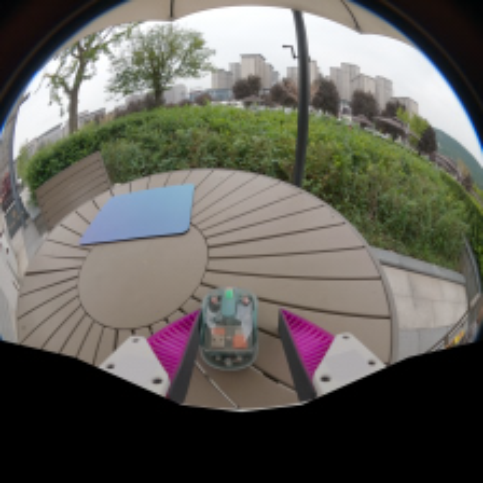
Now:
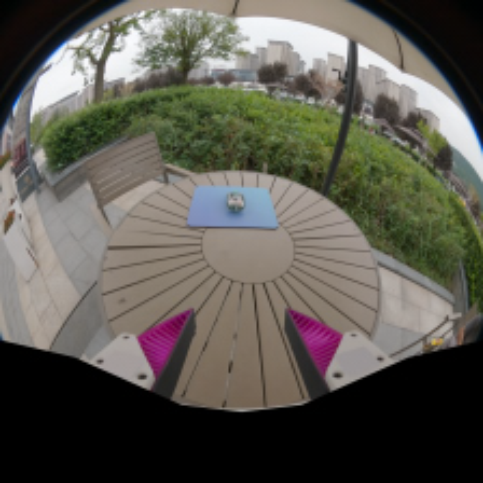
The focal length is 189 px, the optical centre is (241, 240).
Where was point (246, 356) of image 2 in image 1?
hidden
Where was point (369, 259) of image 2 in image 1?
[365, 261]
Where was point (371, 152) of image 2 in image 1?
[351, 140]
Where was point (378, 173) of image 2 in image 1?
[362, 162]
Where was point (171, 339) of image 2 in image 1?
on the gripper
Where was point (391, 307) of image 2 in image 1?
[401, 310]
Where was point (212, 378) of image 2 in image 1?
out of view
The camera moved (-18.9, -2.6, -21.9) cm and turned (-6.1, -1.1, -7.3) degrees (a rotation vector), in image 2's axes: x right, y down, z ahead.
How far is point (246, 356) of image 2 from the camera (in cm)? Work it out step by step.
In image 1: hidden, so can't triangulate
Depth: about 30.0 cm
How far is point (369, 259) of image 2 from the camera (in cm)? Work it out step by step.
In image 1: (365, 261)
Lens distortion: too large to triangulate
Depth: about 48.7 cm
